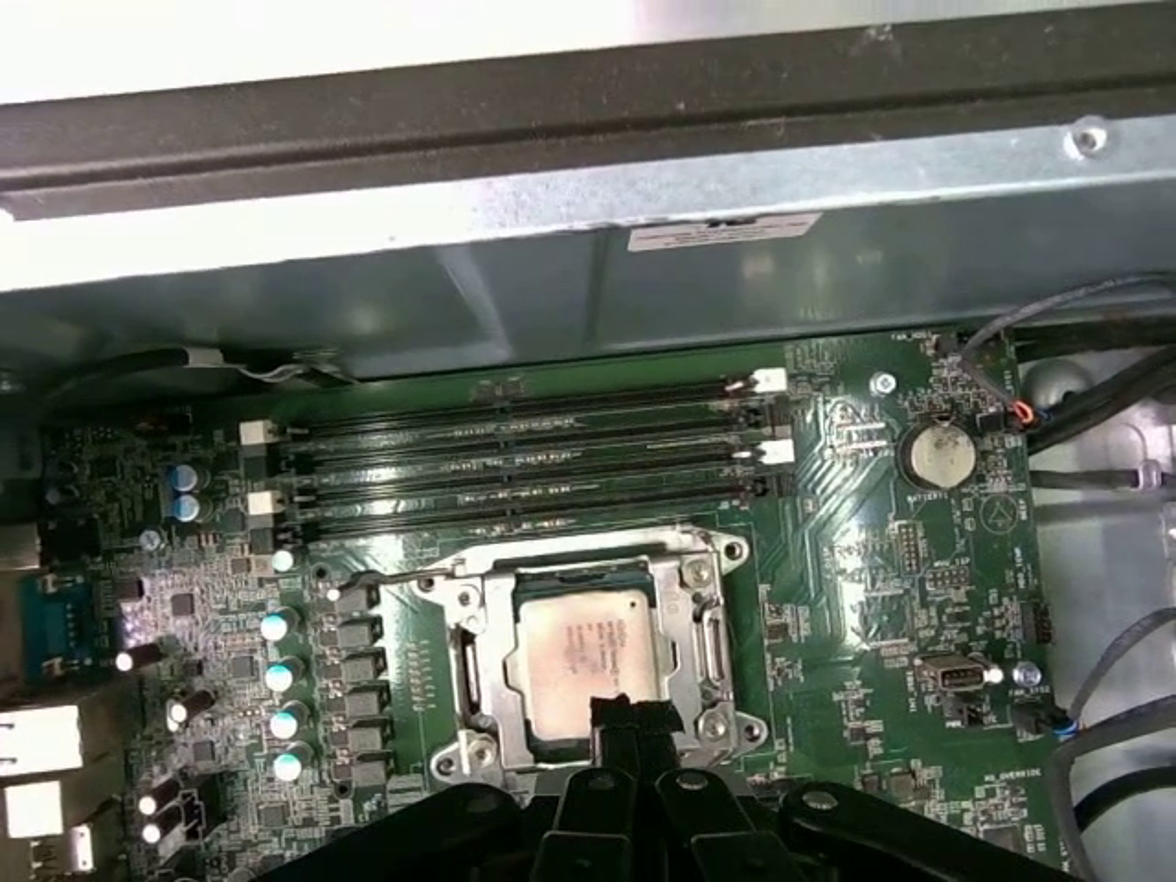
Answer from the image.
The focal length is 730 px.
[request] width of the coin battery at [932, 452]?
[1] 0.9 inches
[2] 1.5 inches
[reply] 1
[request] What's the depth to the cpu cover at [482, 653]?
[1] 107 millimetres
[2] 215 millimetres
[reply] 2
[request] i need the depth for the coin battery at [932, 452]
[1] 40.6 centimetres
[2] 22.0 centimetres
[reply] 2
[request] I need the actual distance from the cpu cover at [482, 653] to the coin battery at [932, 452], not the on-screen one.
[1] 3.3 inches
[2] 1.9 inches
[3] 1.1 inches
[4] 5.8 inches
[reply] 4
